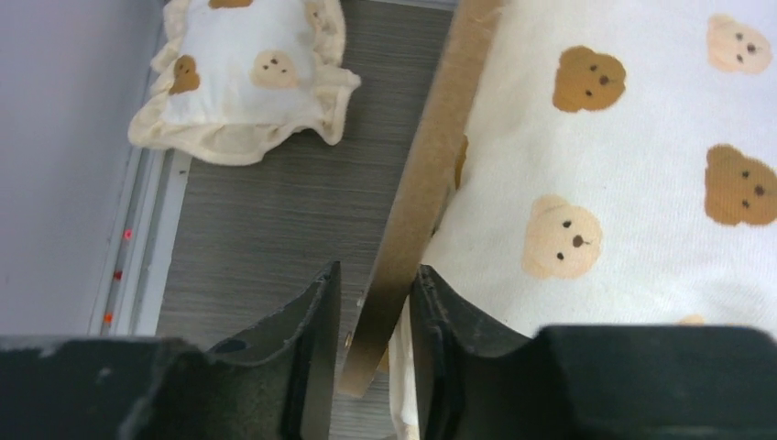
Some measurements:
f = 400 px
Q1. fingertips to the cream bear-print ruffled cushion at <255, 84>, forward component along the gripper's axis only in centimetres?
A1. About 21.3 cm along the axis.

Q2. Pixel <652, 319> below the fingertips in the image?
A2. Yes.

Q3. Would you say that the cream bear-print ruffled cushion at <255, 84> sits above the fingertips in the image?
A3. Yes.

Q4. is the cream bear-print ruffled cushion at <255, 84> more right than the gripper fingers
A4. no

